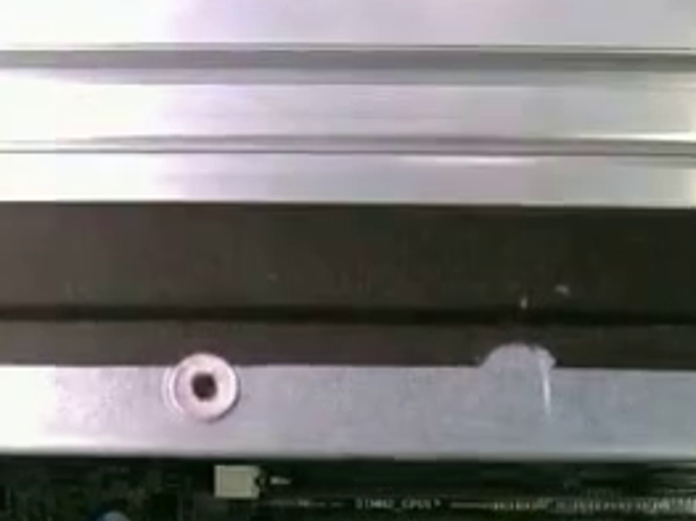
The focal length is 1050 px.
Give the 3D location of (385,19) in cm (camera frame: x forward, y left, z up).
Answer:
(26.6, -0.9, 5.8)

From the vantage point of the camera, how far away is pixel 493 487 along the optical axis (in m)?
0.220

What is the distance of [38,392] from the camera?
75 millimetres

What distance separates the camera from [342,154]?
263mm

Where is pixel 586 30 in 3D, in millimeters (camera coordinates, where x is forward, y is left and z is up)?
(268, -58, 55)

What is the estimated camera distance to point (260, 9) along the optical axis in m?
0.266

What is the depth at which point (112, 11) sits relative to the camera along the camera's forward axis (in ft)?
0.867

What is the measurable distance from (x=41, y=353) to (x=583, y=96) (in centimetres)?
21.2

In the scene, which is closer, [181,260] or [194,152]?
[181,260]

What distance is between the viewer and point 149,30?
0.264 meters

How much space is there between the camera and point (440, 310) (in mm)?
77

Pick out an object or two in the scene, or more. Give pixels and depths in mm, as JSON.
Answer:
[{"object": "metal wall", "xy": [258, 3], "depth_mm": 266}]

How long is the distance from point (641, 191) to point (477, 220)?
0.198m

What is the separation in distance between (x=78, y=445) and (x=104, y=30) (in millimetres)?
205

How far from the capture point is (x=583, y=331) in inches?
3.04

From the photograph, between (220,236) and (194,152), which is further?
(194,152)
